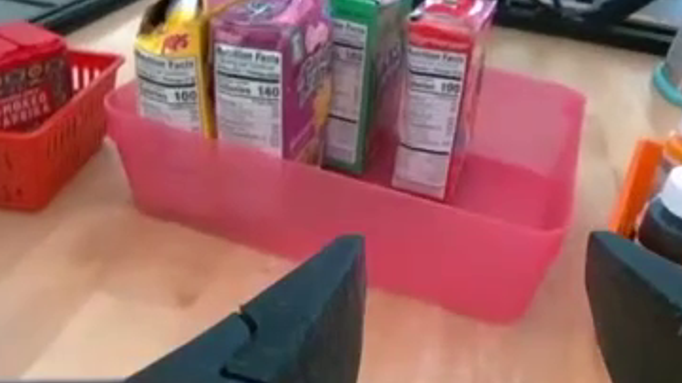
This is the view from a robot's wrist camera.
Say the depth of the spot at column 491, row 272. About 0.297 m.
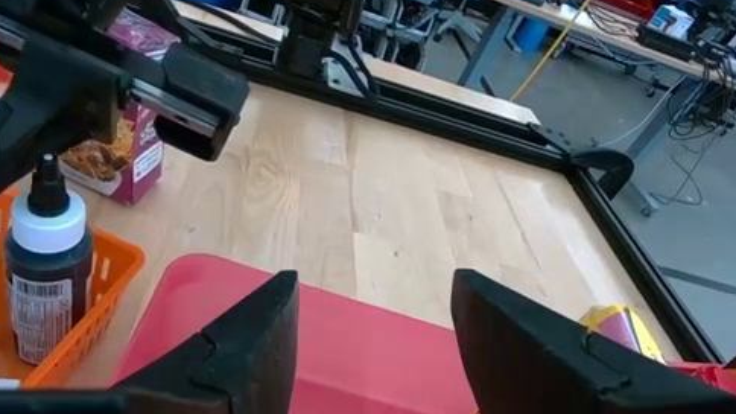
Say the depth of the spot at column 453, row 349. About 0.272 m.
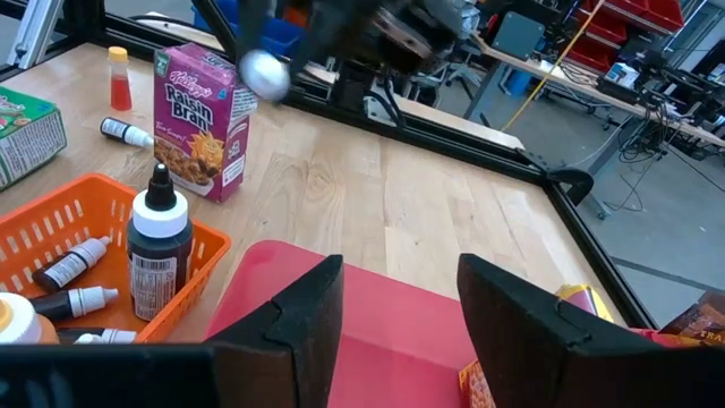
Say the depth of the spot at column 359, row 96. About 0.548 m.
